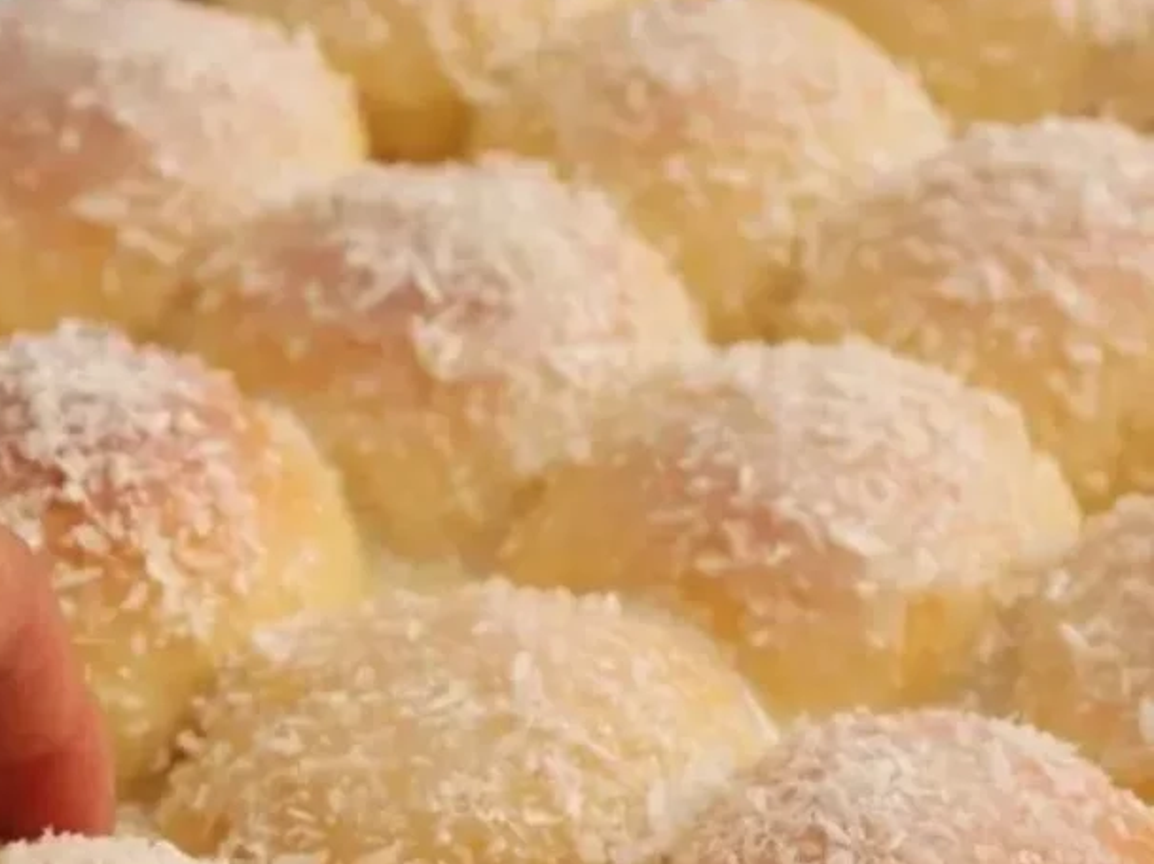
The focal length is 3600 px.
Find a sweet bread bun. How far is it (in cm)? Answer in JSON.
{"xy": [465, 779], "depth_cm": 40.3}
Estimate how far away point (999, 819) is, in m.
0.384
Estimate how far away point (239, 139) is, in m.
0.504
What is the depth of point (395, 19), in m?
0.537
